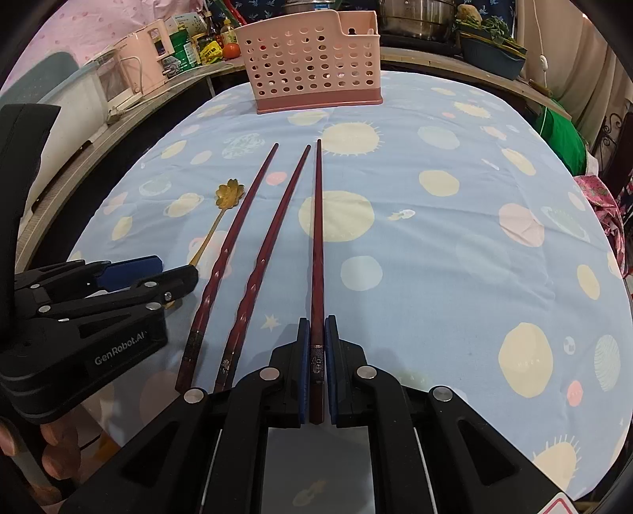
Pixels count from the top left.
depth of the spot at pixel (468, 245)
5.6 in
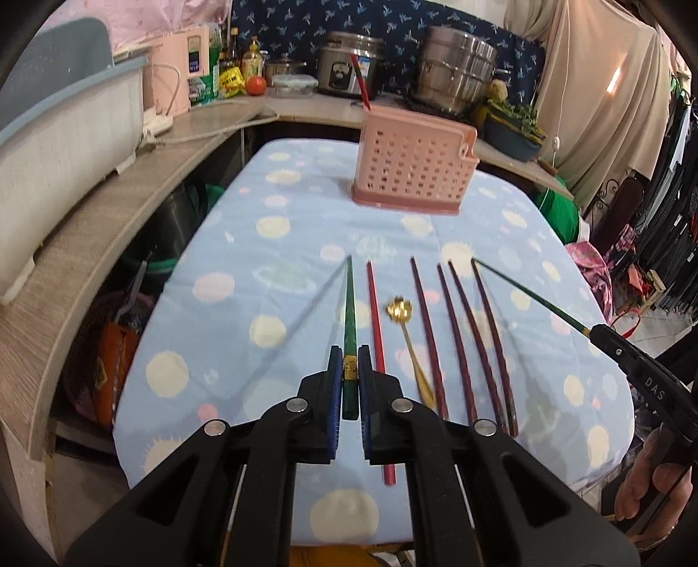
depth of the spot at pixel (373, 178)
14.6 in
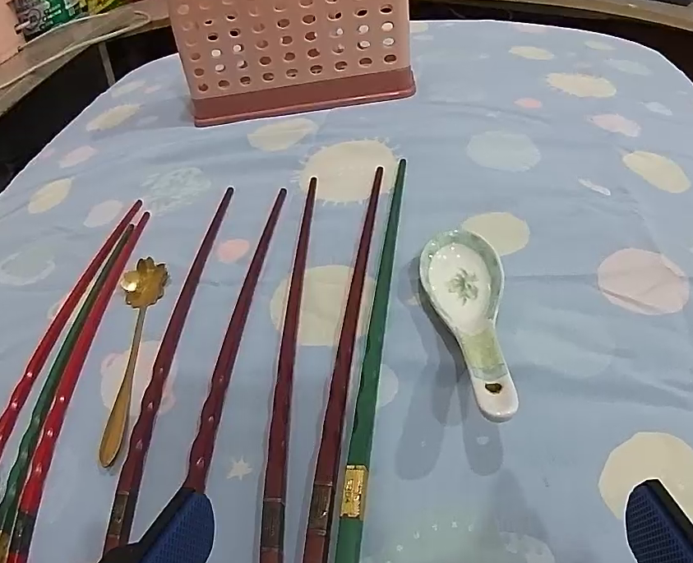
depth of the spot at pixel (333, 168)
12.5 in
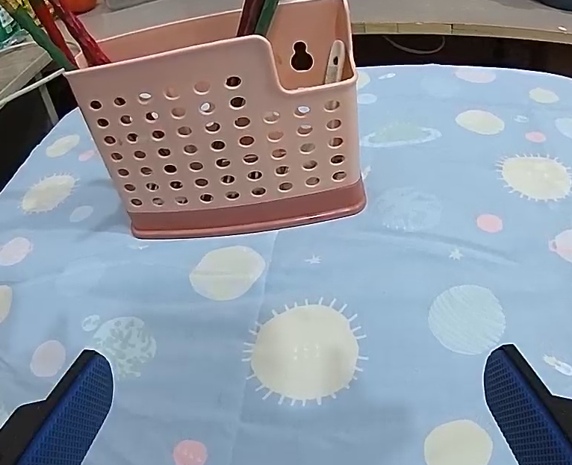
depth of the spot at pixel (561, 225)
11.7 in
